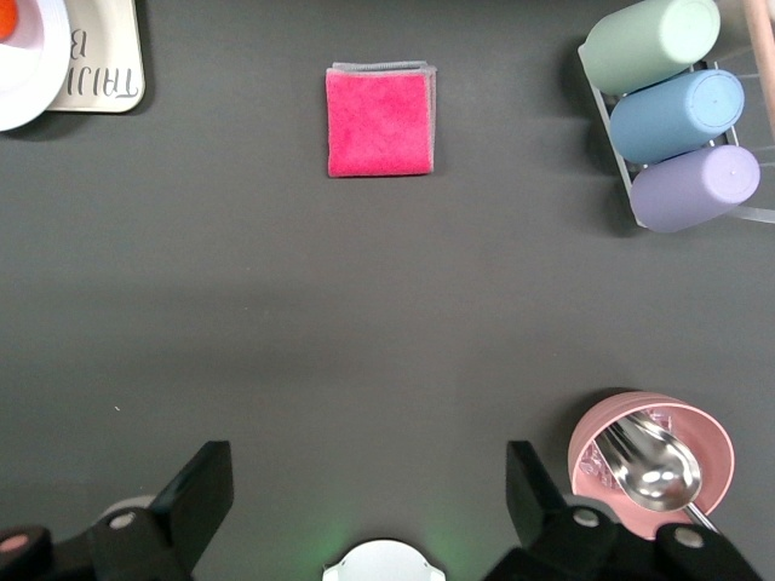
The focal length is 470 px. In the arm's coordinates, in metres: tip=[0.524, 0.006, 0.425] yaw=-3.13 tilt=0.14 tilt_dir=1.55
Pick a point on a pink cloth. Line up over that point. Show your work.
Pink cloth: pixel (380, 103)
Spot straight below the gripper: (380, 253)
Error right in the image: about 0.005 m
Error up in the image: about 0.172 m
Image right, in the arm's axes = (cos(yaw), sin(yaw)) = (cos(-3.13), sin(-3.13)) = (-1.000, -0.012)
Image up, in the arm's axes = (-sin(yaw), cos(yaw)) = (0.012, -1.000)
Move = error right * image right + error up * image up = 0.005 * (-1.000, -0.012) + 0.172 * (0.012, -1.000) = (-0.003, -0.172) m
New position = tip + move = (0.524, 0.006) + (-0.003, -0.172) = (0.521, -0.166) m
Distance to move = sqrt((-0.003)^2 + (-0.172)^2) = 0.172 m
Lined up before moving (within 0.02 m)? 0.172 >= 0.02, so no
